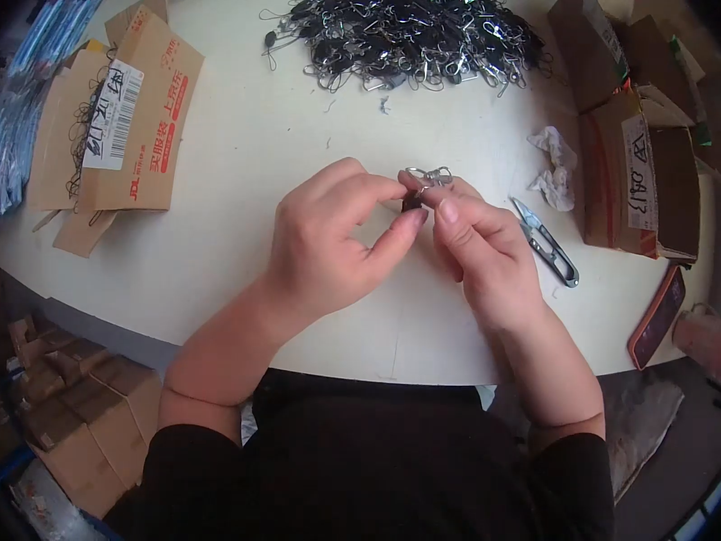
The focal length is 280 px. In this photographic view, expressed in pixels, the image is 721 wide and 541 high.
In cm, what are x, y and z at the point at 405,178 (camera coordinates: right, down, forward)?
(3.0, -6.0, 17.4)

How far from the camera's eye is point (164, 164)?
234 mm

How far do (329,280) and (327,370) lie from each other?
0.160 m

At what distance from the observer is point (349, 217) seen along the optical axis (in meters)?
0.146

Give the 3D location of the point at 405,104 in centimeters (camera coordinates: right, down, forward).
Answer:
(4.4, -16.0, 23.0)

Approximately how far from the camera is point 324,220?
13.9cm

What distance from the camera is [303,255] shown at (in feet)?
0.489

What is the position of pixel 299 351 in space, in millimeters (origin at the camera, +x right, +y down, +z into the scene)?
(-64, 85, 282)

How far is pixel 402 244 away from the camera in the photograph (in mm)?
171

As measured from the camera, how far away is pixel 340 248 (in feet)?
0.497

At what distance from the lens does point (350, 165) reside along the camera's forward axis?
0.510 feet

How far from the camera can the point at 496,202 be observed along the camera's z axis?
241 mm

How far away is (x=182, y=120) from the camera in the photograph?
0.239 meters
